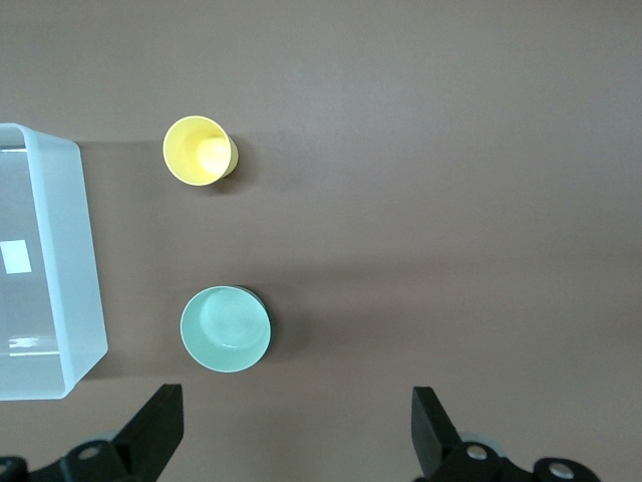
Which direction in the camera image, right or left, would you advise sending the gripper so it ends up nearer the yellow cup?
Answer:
Left.
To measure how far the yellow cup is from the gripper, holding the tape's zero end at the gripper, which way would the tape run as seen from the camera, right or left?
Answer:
Left.
